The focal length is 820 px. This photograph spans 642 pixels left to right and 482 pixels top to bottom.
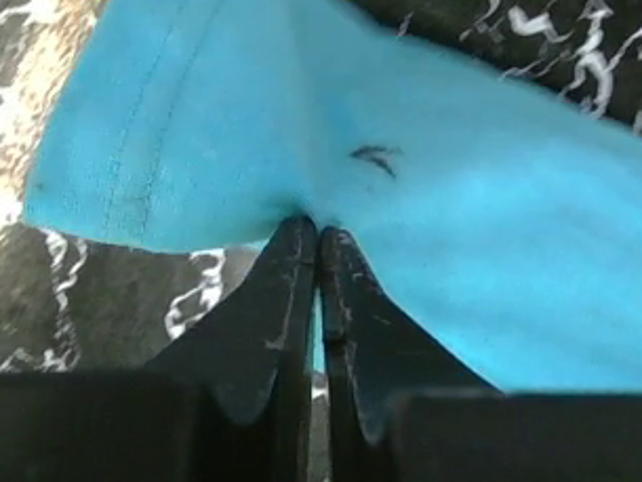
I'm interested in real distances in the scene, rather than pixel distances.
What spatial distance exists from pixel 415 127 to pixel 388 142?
0.012 metres

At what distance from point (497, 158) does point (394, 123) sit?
0.140 ft

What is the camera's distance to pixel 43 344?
0.337m

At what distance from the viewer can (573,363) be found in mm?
335

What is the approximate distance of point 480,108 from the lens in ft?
1.017

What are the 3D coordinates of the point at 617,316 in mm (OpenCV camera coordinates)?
(119, 30, 333)

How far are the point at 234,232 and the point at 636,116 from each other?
0.208m

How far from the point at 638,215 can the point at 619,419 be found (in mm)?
314

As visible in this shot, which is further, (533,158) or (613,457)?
(533,158)

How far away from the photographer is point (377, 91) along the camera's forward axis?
302 mm

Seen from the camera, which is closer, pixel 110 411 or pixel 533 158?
pixel 110 411

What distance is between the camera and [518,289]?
0.325 m

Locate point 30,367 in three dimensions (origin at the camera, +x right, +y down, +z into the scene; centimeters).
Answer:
(-11.7, 5.0, 34.0)

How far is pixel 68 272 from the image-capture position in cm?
32.8

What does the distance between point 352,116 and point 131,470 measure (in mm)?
265

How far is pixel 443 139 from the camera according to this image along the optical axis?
30.7 centimetres

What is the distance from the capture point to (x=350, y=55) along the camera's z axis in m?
0.300

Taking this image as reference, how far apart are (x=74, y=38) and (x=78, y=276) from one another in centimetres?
9.4

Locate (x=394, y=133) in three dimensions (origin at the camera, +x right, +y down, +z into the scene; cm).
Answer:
(2.7, -4.0, 30.3)

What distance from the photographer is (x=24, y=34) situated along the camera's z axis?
0.971ft
